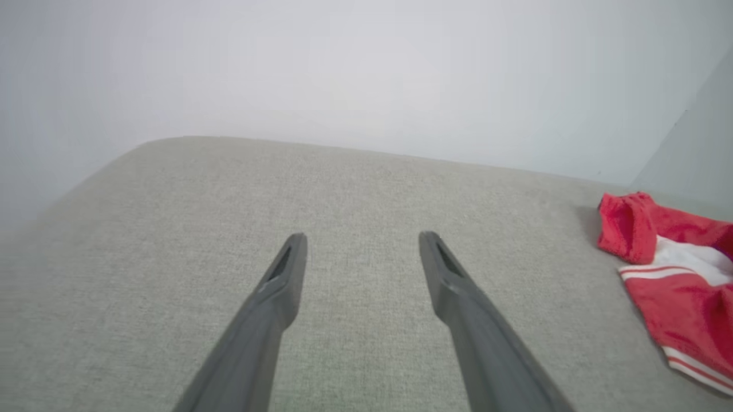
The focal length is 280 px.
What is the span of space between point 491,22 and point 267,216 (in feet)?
1.589

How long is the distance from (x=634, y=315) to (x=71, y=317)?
1.403 feet

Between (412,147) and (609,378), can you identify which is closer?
(609,378)

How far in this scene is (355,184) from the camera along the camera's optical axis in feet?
1.121

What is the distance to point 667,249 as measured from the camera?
264 millimetres

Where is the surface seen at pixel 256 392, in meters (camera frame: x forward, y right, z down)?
(0.058, -0.023, 0.041)

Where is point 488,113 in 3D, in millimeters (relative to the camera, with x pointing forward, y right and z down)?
(566, 247, -173)

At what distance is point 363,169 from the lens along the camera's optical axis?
0.382m

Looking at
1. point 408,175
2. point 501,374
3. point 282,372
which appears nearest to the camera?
point 501,374

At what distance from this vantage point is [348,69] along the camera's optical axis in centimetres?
50.9

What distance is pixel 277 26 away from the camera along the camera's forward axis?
0.465 m

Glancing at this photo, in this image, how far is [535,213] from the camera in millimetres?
329

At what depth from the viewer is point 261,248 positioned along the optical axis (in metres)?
0.244

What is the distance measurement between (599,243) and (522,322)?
14.9 centimetres

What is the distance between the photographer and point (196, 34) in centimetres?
46.4

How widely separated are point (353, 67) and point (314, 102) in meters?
0.097

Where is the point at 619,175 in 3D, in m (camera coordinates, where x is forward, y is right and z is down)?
(0.669, 0.618, -0.056)

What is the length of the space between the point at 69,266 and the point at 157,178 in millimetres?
136

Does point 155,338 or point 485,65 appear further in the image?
point 485,65

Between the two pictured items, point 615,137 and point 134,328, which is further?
point 615,137

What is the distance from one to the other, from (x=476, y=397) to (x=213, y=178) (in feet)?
1.131

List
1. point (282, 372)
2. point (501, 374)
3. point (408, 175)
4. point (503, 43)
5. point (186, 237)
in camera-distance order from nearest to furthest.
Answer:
point (501, 374), point (282, 372), point (186, 237), point (408, 175), point (503, 43)

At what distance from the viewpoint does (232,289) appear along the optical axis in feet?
0.691
